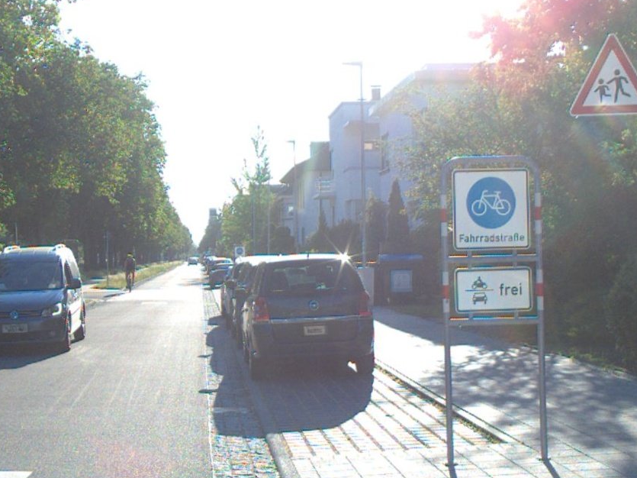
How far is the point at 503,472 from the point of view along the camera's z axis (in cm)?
918

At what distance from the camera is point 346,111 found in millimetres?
69316

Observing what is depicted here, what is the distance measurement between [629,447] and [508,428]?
4.70 feet

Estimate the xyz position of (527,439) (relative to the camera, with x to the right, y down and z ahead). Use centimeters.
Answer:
(171, 157, 1026)

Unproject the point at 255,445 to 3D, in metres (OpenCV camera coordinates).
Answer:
(-0.56, 1.77, 11.06)

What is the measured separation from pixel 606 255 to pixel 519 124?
3.09 m

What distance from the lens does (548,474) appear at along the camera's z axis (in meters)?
8.92

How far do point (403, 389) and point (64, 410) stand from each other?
13.6 ft

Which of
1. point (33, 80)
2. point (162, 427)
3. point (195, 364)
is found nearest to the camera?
point (162, 427)

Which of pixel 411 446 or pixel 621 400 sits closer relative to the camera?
pixel 411 446

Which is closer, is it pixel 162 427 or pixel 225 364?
pixel 162 427

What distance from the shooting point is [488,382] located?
14726 millimetres

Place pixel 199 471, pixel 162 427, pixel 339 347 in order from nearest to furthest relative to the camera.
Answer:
1. pixel 199 471
2. pixel 162 427
3. pixel 339 347

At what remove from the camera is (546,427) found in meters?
11.0

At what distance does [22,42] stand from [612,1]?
2044cm

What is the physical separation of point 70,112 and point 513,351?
3001 centimetres

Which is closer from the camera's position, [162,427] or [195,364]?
[162,427]

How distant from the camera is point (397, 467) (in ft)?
30.9

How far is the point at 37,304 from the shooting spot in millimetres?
21600

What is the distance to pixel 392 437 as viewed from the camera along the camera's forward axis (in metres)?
11.0

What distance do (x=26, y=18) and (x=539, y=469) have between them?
123 feet

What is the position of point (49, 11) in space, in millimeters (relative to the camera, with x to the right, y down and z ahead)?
(-9521, -7675, 43290)

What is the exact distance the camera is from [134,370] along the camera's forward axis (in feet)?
58.8
